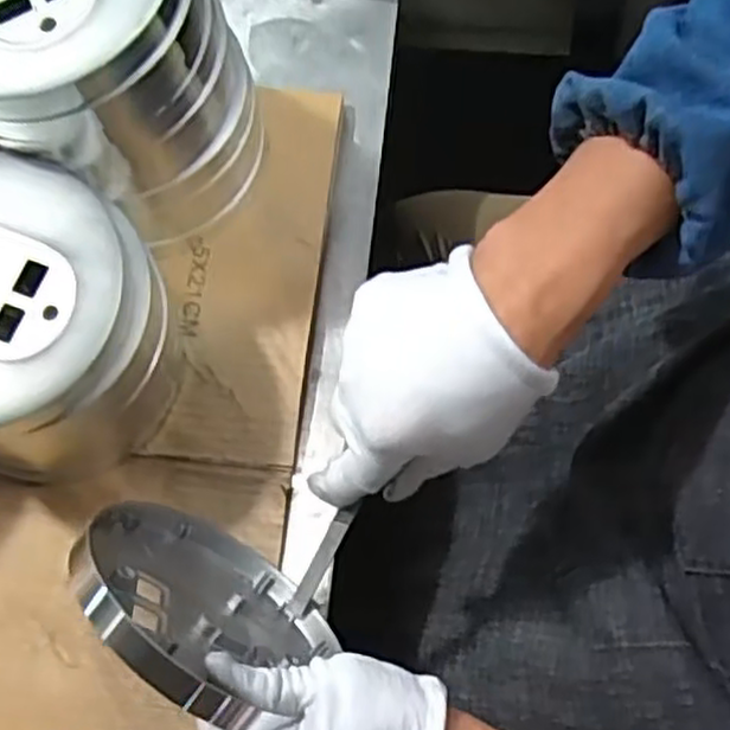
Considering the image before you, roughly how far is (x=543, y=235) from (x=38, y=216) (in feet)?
0.715

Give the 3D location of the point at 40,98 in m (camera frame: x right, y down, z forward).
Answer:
(-0.136, -0.108, 0.378)

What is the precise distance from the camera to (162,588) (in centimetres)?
37.6

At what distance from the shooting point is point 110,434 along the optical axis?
1.413 feet

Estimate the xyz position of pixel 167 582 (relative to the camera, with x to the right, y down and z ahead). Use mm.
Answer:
(-92, 103, 386)

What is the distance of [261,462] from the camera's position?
45.4cm

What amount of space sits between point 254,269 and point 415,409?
0.186 m

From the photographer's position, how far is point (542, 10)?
22.05 inches

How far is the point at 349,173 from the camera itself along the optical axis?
1.707ft

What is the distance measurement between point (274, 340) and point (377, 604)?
18.4cm

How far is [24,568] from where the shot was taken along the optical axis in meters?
0.437

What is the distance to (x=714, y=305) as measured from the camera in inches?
18.29

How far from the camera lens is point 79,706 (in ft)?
1.347

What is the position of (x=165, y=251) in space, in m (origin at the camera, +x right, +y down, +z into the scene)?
(-0.112, -0.059, 0.491)

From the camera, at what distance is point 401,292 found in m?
0.362
